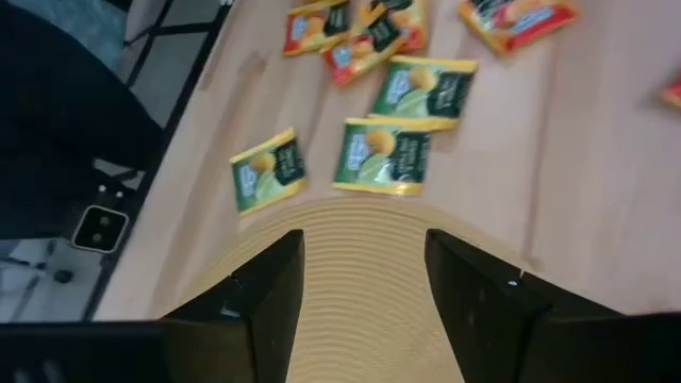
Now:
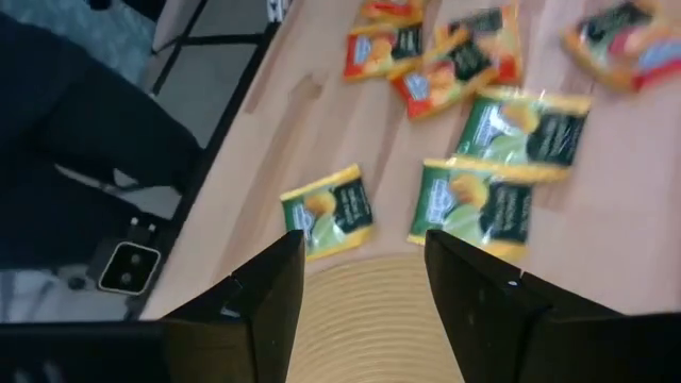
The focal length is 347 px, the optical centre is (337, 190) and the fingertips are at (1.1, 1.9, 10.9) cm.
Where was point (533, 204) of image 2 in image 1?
[430, 149]
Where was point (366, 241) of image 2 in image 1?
[299, 190]
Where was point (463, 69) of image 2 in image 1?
[379, 40]
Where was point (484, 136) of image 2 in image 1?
[394, 96]
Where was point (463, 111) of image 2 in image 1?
[378, 76]
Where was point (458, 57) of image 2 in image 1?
[375, 31]
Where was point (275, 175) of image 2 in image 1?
[225, 142]
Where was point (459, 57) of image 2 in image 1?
[376, 31]
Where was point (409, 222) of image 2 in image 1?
[334, 172]
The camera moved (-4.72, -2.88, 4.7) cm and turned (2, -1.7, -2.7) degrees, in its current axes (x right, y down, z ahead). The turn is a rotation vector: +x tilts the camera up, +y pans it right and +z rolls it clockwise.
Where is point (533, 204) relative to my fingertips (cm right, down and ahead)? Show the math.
Same point in image 1: (430, 149)
Lens distortion: small
Corrected for the turn = (430, 149) rotated by (-2, 1.7, 2.7) degrees = (442, 166)
Shift in x = 442 - 533 = -91 px
Pixels from centre = 442 - 337 = 105 px
Depth = (focal length * move right - pixels from centre * move ahead) / shift = (347 * (-4.72) - 105 * 4.7) / (-91) = (-1637.84 - 493.5) / (-91) = -2131.34 / (-91) = 23.4 cm
Right of the camera = (x - centre x) * depth / focal length = (533 - 337) * 23.4 / 347 = 13.2 cm
Down from the camera = (y - centre y) * depth / focal length = (204 - 190) * 23.4 / 347 = 0.9 cm
From the fingertips = (right, down, depth) - fingertips = (13.2, 0.9, 23.4) - (1.1, 1.9, 10.9) = (12.1, -1.0, 12.5) cm
Between the fingers? no
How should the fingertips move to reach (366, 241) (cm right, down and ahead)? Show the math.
Same point in image 1: (299, 190)
Lens distortion: small
Corrected for the turn = (299, 190) rotated by (-2, 1.7, 2.7) degrees = (309, 201)
Shift in x = 309 - 366 = -57 px
Pixels from centre = 309 - 337 = -28 px
Depth = (focal length * move right - pixels from centre * move ahead) / shift = (347 * (-4.72) - (-28) * 4.7) / (-57) = (-1637.84 - (-131.6)) / (-57) = -1506.24 / (-57) = 26.4 cm
Right of the camera = (x - centre x) * depth / focal length = (366 - 337) * 26.4 / 347 = 2.2 cm
Down from the camera = (y - centre y) * depth / focal length = (241 - 190) * 26.4 / 347 = 3.9 cm
From the fingertips = (right, down, depth) - fingertips = (2.2, 3.9, 26.4) - (1.1, 1.9, 10.9) = (1.1, 2.0, 15.5) cm
Between the fingers? no
